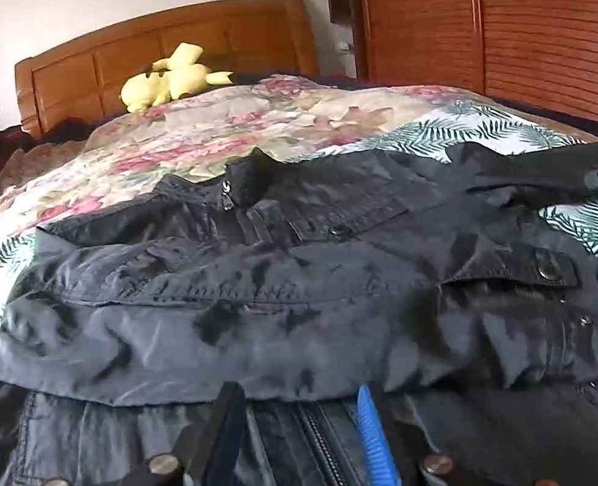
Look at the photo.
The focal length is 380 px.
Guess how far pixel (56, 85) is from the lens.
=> Around 137.2 centimetres.
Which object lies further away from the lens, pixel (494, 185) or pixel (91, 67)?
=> Pixel (91, 67) is farther.
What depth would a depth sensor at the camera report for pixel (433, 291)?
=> 21.0 centimetres, roughly.
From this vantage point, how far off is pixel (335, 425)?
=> Roughly 16.1 centimetres.
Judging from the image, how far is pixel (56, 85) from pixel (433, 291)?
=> Just about 184.8 centimetres.
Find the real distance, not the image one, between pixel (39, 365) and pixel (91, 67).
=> Roughly 169.9 centimetres.
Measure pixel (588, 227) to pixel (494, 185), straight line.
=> My estimate is 11.7 centimetres.
